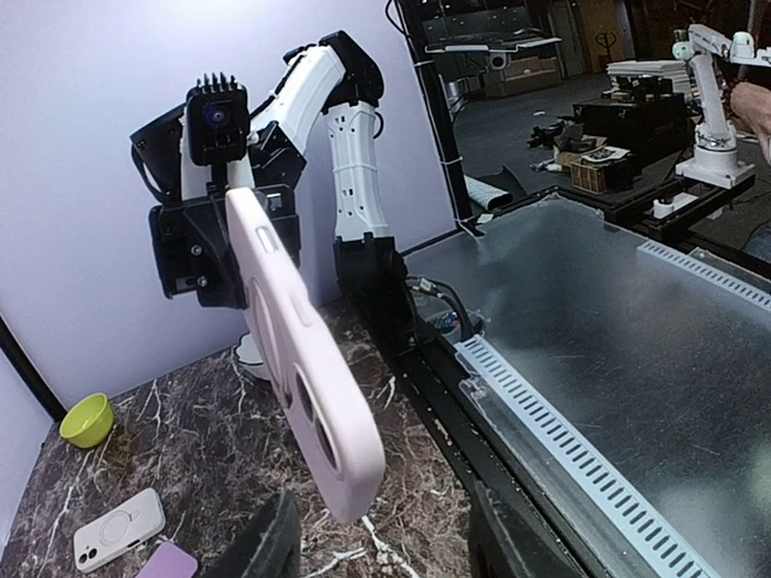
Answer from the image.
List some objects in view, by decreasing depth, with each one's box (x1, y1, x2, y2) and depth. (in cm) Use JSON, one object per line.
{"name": "cardboard box", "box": [485, 71, 560, 98], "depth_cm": 510.7}
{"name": "cardboard box", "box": [555, 135, 607, 172], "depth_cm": 298.5}
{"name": "black box", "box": [573, 94, 691, 167], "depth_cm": 274.0}
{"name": "cardboard box", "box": [570, 161, 608, 194], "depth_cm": 271.4}
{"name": "yellow-green cup", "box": [59, 394, 114, 449], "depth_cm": 59.9}
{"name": "white phone case", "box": [73, 489, 165, 573], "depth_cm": 40.1}

